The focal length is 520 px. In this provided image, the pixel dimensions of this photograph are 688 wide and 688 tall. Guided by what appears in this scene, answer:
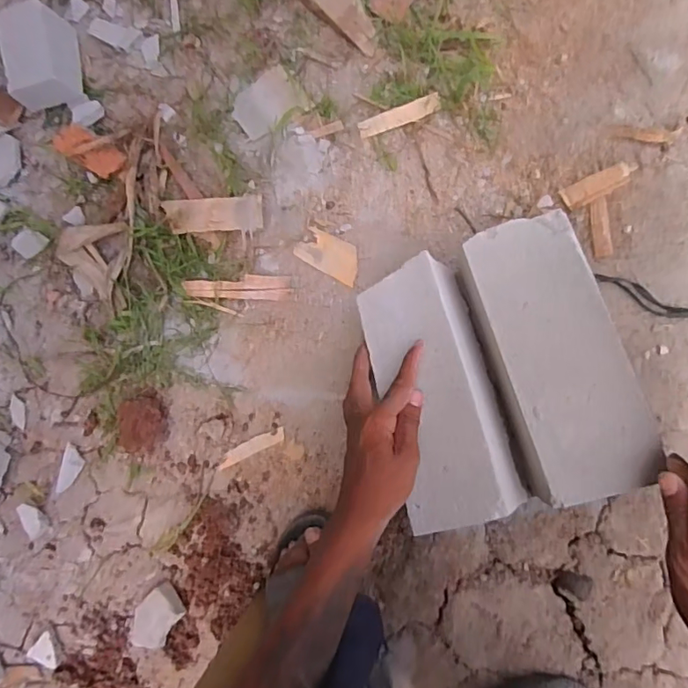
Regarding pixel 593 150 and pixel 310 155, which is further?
pixel 310 155

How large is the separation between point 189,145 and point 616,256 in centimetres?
54.2

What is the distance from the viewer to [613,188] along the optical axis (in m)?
0.584

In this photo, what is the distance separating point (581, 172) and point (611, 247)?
0.306ft

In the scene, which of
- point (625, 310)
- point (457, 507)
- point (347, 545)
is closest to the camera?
point (347, 545)

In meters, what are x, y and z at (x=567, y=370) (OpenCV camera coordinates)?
(0.206, 0.025, 0.478)

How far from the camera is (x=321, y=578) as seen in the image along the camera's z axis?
40.4 centimetres

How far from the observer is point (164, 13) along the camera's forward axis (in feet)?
2.229

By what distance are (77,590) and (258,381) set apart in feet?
1.220

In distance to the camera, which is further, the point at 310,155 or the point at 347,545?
the point at 310,155

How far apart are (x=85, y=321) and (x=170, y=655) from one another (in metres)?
0.443

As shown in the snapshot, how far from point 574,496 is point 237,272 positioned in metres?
0.459

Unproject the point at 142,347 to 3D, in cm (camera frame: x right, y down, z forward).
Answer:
(-26.3, 0.5, 68.0)

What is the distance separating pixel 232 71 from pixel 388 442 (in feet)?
1.701

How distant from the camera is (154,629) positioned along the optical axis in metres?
0.634

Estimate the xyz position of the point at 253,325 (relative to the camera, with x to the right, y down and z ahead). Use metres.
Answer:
(-0.115, -0.023, 0.663)

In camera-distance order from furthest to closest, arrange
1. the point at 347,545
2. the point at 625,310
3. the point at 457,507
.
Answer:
the point at 625,310 > the point at 457,507 > the point at 347,545

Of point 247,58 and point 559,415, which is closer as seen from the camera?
point 559,415

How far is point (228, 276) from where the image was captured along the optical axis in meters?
0.669

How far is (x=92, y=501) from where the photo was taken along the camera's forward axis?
0.680 meters

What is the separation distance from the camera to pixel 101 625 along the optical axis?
0.681 meters

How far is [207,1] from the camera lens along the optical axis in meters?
0.674

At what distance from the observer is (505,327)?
1.611 ft
